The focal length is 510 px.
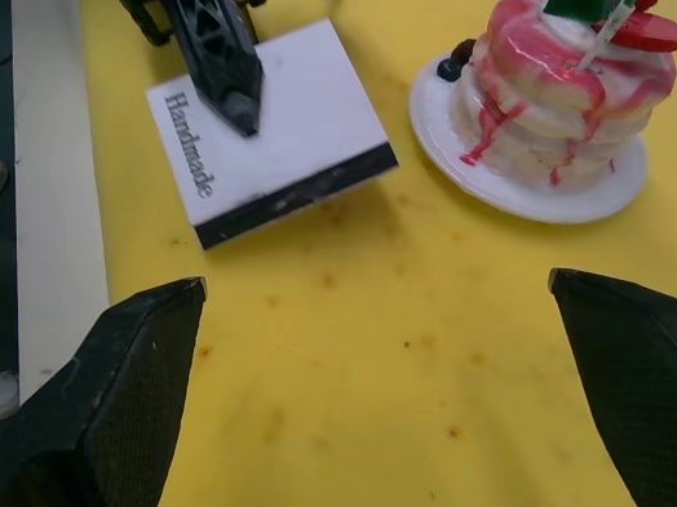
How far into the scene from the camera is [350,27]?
290mm

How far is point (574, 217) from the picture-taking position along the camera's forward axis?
8.74 inches

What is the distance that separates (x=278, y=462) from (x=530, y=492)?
8.4 cm

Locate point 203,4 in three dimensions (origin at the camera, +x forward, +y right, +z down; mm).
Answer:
(181, -49, -91)

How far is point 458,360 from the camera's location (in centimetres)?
19.2

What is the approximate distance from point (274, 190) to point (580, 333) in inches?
4.57

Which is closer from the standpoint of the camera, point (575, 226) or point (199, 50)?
point (199, 50)

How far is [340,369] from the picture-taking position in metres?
0.18

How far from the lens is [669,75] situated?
19.3cm

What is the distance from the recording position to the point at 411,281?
0.21m

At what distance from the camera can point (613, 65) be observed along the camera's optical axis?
187 mm

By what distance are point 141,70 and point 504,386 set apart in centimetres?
22.1

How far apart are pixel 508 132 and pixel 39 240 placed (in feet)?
0.66

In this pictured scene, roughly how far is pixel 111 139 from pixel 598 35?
20.3 cm

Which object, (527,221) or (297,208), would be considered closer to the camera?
(297,208)

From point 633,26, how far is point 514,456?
159 mm

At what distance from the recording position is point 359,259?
21.0 centimetres

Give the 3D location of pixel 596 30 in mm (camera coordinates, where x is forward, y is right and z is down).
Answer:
(187, 97, -84)

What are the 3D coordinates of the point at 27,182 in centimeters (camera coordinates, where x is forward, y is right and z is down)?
(22.4, -14.0, -3.2)

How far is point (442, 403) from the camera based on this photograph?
0.599 feet

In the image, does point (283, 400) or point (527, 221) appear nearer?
point (283, 400)
